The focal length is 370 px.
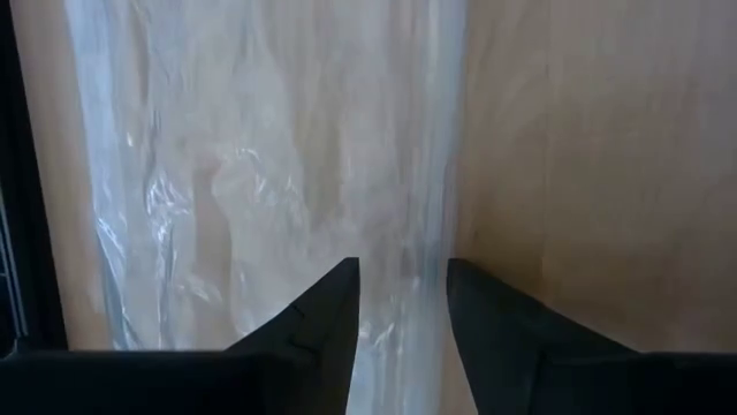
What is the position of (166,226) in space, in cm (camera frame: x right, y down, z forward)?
(-9.3, 0.7, 16.9)

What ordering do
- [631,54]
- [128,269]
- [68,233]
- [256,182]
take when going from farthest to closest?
[68,233], [128,269], [256,182], [631,54]

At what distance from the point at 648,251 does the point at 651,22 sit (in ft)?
0.158

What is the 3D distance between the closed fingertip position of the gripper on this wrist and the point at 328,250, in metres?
0.029

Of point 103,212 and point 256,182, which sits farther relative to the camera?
point 103,212

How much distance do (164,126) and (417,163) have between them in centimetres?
11.7

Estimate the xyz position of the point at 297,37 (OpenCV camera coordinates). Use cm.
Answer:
(-2.3, -5.5, 11.8)

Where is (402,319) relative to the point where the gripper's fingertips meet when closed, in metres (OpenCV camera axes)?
(0.000, 0.015, 0.006)

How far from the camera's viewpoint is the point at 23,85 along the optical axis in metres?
0.217

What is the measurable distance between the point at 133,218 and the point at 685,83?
0.212 meters

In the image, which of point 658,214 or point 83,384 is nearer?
point 83,384

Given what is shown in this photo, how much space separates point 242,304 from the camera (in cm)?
15.1

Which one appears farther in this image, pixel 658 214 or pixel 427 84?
pixel 427 84

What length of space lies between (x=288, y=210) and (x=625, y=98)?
0.333 ft

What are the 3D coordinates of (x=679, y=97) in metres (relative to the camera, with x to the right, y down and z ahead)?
(0.063, -0.023, 0.075)

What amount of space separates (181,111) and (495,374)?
14.8 cm

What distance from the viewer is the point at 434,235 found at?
0.348ft

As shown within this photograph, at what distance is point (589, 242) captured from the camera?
8.7cm

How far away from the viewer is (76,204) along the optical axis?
0.207 meters

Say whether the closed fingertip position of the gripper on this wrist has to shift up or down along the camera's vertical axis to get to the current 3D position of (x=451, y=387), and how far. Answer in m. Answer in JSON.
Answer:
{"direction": "down", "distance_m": 0.034}

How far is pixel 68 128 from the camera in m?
0.199

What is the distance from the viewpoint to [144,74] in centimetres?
16.0

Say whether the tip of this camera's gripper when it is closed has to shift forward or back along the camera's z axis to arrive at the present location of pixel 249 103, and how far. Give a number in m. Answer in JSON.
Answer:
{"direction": "forward", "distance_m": 0.023}

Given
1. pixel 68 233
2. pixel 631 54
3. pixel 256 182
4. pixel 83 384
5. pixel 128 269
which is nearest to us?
pixel 83 384

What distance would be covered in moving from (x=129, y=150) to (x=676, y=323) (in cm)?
21.0

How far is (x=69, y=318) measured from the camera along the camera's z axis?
0.767 ft

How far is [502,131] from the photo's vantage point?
3.66 inches
